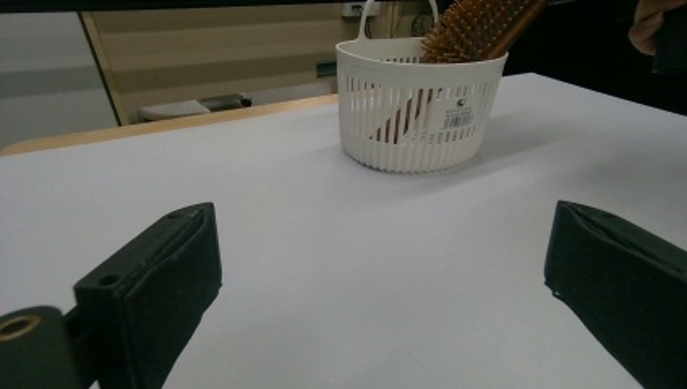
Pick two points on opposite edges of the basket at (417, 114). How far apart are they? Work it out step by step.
Real span ≈ 14.8 cm
Edges: (337, 70), (484, 128)
Span in the image = sqrt((484 - 337)^2 + (128 - 70)^2) = 158 px
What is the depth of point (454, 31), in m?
0.34
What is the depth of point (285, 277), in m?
0.22
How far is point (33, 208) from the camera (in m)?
0.28
